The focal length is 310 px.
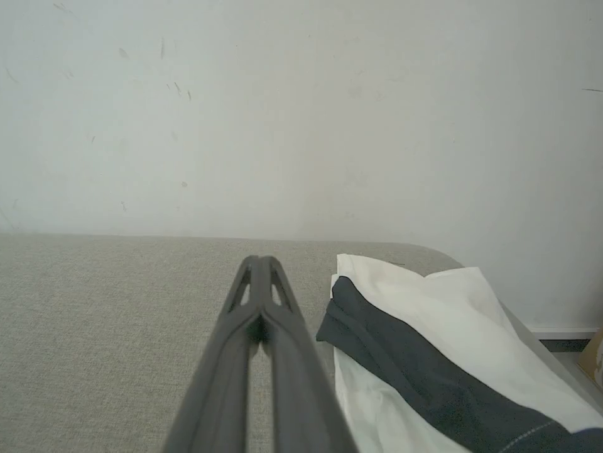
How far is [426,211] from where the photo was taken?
610mm

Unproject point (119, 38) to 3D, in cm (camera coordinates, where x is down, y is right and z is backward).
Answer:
(-28.4, -27.3, -43.1)

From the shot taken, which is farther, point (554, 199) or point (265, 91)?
point (554, 199)

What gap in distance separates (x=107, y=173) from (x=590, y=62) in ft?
2.672

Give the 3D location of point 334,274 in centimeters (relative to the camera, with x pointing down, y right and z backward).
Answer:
(5.9, 3.9, -39.3)

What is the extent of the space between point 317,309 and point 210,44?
40.8 cm

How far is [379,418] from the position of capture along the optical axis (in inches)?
8.72

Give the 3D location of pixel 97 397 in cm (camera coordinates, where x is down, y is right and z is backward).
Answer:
(12.3, -14.6, -20.3)

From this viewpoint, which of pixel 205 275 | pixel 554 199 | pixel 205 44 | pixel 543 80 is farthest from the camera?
pixel 554 199

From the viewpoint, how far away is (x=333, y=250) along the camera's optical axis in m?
0.457

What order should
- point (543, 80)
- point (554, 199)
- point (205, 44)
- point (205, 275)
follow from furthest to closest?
point (554, 199), point (543, 80), point (205, 44), point (205, 275)

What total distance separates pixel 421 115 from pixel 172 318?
0.479 meters

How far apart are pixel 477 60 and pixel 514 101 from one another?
9.5cm

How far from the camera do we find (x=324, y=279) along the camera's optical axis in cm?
37.9

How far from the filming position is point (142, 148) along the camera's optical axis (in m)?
0.511

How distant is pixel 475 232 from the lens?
25.19 inches

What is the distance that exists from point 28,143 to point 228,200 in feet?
1.221

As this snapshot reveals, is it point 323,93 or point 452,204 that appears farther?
point 452,204

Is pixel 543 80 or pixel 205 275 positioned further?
pixel 543 80

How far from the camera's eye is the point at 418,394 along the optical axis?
0.753ft

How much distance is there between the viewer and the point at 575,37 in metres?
0.489

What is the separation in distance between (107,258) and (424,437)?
1.218 feet

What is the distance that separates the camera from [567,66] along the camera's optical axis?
50.9cm
